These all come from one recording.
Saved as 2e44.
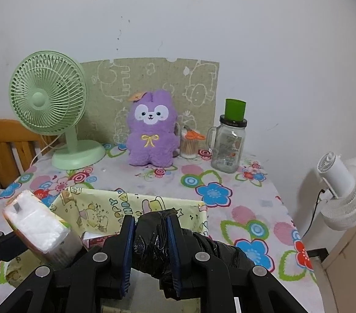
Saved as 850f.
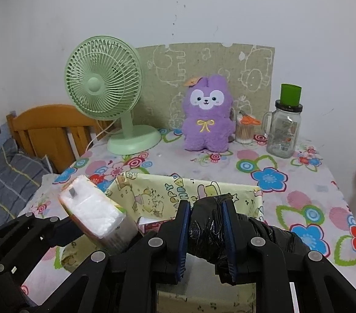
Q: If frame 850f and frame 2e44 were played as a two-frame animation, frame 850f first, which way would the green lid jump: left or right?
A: left
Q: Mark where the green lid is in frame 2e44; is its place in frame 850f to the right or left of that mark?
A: right
